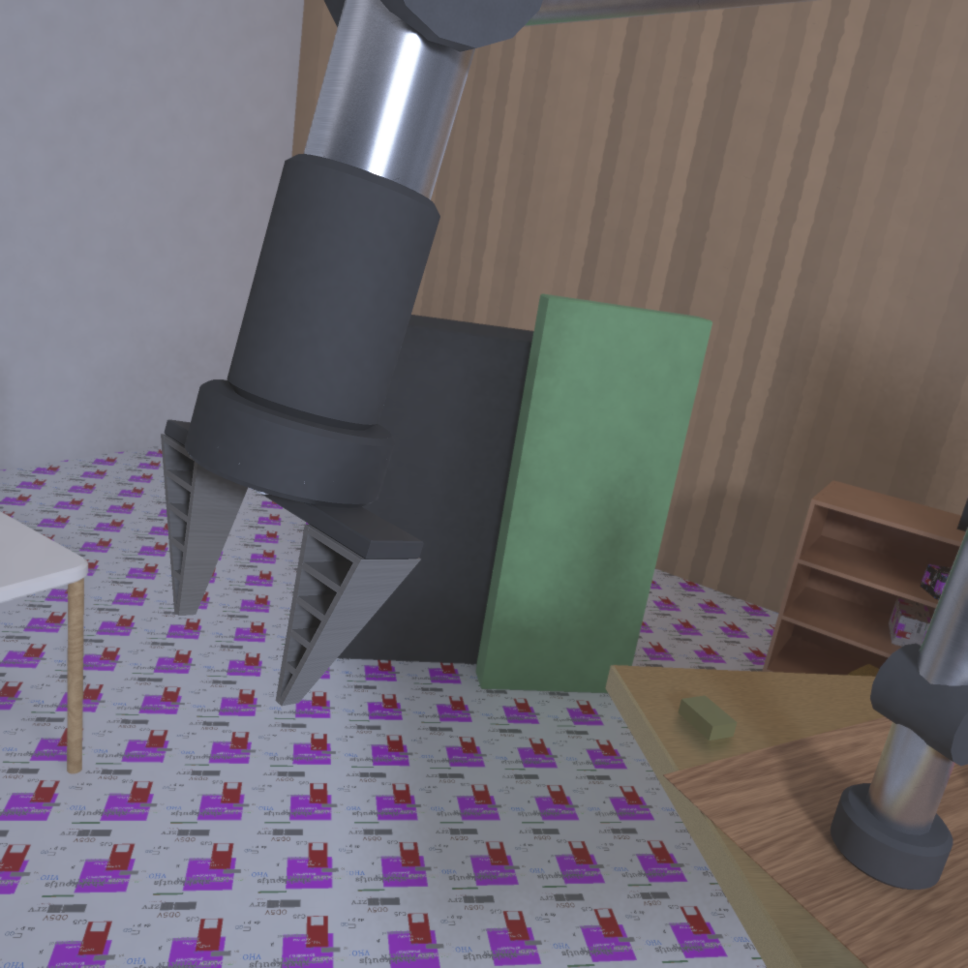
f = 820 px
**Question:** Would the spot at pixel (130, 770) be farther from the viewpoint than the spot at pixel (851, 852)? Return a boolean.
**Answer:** True

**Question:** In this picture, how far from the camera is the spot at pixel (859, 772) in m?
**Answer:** Roughly 0.68 m.

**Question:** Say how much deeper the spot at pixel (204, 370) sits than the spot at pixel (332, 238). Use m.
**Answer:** Roughly 3.61 m.

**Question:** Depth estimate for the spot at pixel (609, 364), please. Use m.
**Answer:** Roughly 1.99 m.

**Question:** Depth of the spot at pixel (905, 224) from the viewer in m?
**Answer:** Roughly 2.60 m.

